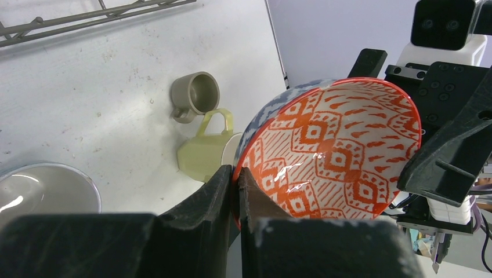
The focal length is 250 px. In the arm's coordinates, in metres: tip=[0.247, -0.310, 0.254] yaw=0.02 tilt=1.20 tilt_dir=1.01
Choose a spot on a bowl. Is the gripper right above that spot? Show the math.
Bowl: at (325, 156)
Spot straight below the gripper: (72, 156)
Gap right in the image ≈ 0.070 m
Gap up in the image ≈ 0.008 m
Image right, in the arm's axes = (cos(yaw), sin(yaw)) = (cos(0.02), sin(0.02)) = (1.000, 0.020)
Image up, in the arm's axes = (-sin(yaw), cos(yaw)) = (-0.020, 1.000)
Move = gap right × image right + gap up × image up = 0.070 × (1.000, 0.020) + 0.008 × (-0.020, 1.000) = (0.070, 0.009) m
Goal = tip + move = (0.247, -0.310) + (0.070, 0.009) = (0.317, -0.301) m
Distance to move = √(0.070² + 0.009²) = 0.071 m
Lined up (within 0.02 m)? 0.071 ≥ 0.02, so no
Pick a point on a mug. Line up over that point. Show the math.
Mug: at (207, 152)
Spot straight below the gripper: (72, 156)
Gap right in the image ≈ 0.137 m
Gap up in the image ≈ 0.005 m
Image right, in the arm's axes = (cos(yaw), sin(yaw)) = (cos(0.02), sin(0.02)) = (1.000, 0.020)
Image up, in the arm's axes = (-sin(yaw), cos(yaw)) = (-0.020, 1.000)
Move = gap right × image right + gap up × image up = 0.137 × (1.000, 0.020) + 0.005 × (-0.020, 1.000) = (0.137, 0.008) m
Goal = tip + move = (0.247, -0.310) + (0.137, 0.008) = (0.384, -0.302) m
Distance to move = √(0.137² + 0.008²) = 0.137 m
Lined up to begin with (within 0.02 m)? 0.137 ≥ 0.02, so no
